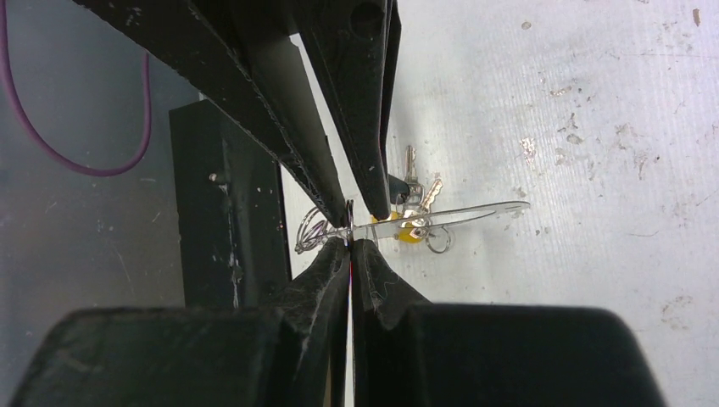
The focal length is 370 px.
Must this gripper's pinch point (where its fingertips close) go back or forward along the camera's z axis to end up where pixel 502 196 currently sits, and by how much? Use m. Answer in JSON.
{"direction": "forward", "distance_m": 0.147}

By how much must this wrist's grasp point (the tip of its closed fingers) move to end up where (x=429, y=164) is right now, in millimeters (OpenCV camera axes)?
(65, -51, 168)

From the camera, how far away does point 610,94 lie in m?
0.272

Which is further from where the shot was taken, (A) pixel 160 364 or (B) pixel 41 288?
(B) pixel 41 288

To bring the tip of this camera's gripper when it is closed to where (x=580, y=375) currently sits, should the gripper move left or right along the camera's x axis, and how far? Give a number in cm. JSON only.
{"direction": "right", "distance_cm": 2.2}

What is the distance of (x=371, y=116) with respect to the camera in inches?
4.24

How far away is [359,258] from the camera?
12.0cm

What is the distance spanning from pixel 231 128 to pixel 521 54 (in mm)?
285

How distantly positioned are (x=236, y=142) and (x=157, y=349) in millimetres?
380

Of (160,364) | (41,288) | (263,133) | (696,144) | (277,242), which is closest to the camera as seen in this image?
(160,364)

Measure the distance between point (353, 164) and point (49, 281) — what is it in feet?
1.856

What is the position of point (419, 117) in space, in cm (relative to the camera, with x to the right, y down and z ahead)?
(5.5, -7.5, 32.2)

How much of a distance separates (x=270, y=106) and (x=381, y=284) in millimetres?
57

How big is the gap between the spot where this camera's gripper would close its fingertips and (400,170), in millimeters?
187

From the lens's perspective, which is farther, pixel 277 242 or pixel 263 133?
pixel 277 242

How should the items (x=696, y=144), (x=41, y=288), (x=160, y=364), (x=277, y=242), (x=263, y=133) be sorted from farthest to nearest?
1. (x=41, y=288)
2. (x=277, y=242)
3. (x=696, y=144)
4. (x=263, y=133)
5. (x=160, y=364)

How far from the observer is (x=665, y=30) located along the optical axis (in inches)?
10.31

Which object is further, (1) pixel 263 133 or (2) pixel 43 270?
(2) pixel 43 270

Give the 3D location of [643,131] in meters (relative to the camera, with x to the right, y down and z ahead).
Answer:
(0.208, -0.052, 0.264)

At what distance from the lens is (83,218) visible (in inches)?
18.57

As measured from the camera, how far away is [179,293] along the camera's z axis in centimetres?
40.9

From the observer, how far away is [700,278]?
0.818 feet

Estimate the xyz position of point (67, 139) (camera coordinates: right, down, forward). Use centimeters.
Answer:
(-39.0, -8.5, 49.0)

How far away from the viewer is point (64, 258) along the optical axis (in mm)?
482

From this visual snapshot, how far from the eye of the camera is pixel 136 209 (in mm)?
438

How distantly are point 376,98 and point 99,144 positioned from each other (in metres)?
0.495

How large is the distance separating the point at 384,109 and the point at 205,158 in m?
0.311
